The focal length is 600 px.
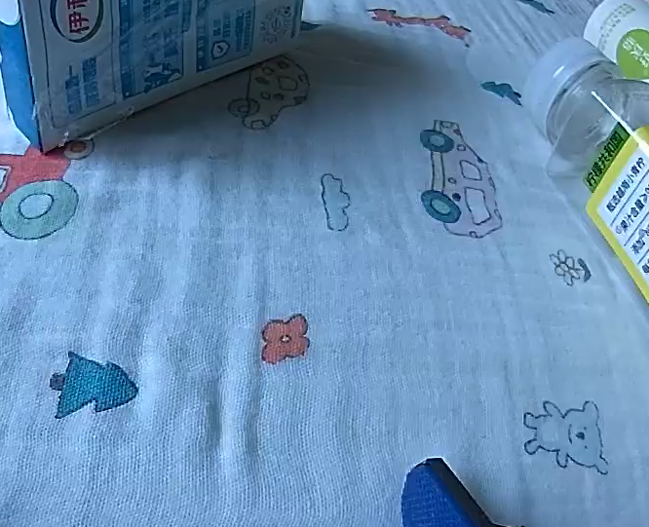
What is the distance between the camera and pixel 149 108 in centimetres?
18.0

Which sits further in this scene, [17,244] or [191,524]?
[17,244]

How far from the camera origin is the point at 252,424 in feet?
0.40

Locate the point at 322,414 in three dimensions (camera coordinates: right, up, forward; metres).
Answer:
(0.000, -0.032, 0.127)

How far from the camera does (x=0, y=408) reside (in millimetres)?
108

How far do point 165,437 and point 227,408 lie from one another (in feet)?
0.05

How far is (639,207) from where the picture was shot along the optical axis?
0.546 feet

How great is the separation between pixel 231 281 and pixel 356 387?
0.04m

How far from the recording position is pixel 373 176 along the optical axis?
181 mm

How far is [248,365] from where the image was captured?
13.0 cm

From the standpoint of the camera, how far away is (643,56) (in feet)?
0.73

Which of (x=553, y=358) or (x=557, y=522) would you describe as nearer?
(x=557, y=522)

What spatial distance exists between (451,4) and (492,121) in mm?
107

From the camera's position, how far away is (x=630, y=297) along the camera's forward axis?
17.9 cm

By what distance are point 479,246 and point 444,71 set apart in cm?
9.8

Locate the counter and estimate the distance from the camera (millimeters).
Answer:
(152, 273), 140 millimeters

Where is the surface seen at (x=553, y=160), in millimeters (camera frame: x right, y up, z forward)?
(88, 39, 215)

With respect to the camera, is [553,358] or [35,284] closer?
[35,284]
